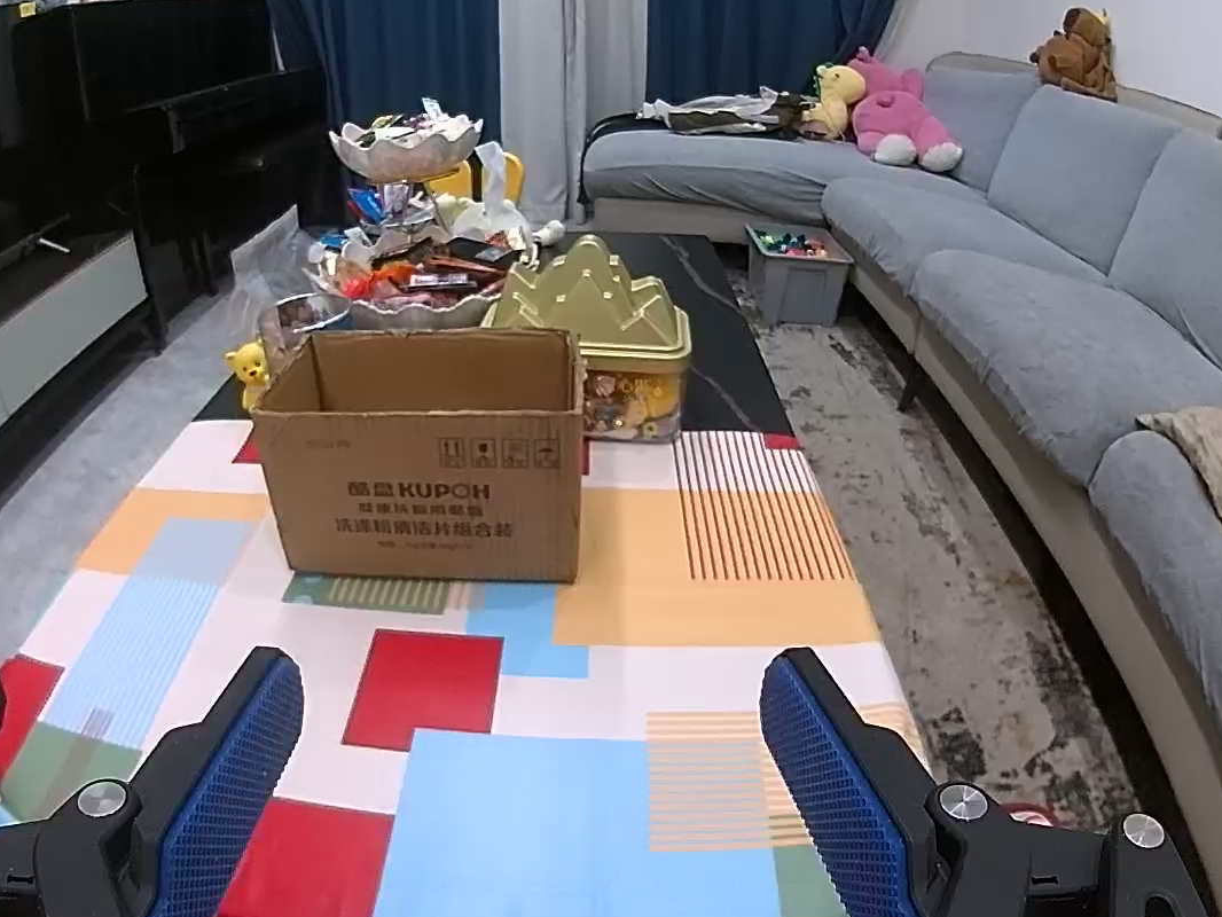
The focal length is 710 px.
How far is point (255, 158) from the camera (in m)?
2.016
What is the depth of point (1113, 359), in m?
0.810
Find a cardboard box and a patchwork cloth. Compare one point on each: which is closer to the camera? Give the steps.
Cardboard box: pixel (409, 452), depth: about 47.5 cm
Patchwork cloth: pixel (531, 898), depth: about 33.3 cm
Comparison: 33.3 < 47.5
Closer: patchwork cloth
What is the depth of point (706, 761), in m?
0.403
